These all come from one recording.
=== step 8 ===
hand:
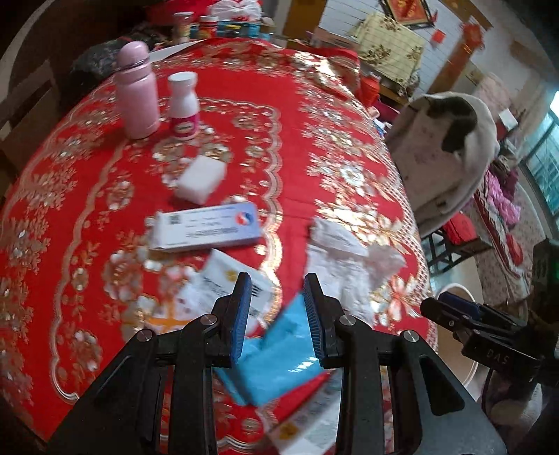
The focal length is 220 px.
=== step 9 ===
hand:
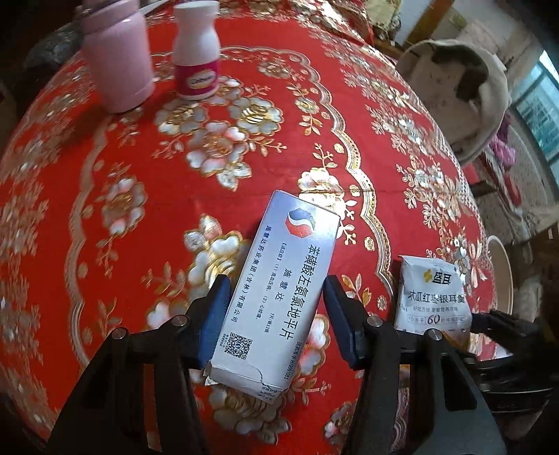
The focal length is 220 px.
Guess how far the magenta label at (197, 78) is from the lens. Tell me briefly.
161 millimetres from the camera.
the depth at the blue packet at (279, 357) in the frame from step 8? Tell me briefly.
Somewhere near 169 millimetres.
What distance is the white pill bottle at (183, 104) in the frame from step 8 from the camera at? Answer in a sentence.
Its depth is about 253 millimetres.
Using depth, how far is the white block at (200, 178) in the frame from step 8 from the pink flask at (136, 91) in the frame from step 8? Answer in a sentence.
I'd say 181 millimetres.
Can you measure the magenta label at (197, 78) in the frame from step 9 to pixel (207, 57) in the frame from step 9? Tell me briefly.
roughly 24 millimetres
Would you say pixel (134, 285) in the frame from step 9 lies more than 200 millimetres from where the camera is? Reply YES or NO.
NO
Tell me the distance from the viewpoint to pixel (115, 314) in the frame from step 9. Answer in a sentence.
That's 112 millimetres.
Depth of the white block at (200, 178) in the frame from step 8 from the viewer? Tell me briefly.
Maybe 241 millimetres.
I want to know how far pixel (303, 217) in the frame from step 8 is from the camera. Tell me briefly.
Around 282 millimetres.
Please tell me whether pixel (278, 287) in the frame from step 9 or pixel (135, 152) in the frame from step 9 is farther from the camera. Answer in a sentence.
Pixel (135, 152) in the frame from step 9 is further.
